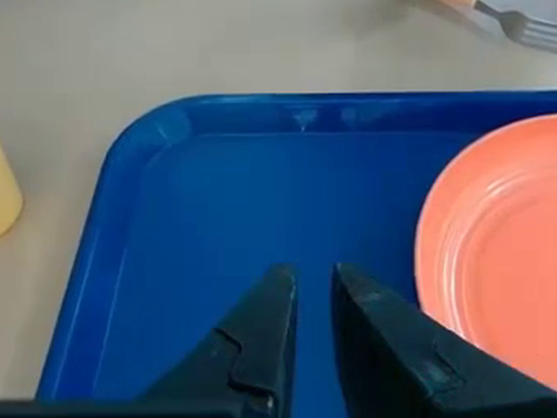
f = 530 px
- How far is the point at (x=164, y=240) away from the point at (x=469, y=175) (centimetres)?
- about 18.9 cm
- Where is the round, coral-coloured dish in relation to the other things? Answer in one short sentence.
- The coral dish is on the right side of the blue tray.
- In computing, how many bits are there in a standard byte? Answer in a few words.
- Eight bits
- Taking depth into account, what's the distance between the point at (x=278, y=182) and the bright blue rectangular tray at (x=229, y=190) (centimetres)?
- about 3.3 cm
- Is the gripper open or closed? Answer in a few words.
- Partly open
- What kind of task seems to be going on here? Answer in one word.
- Tidying
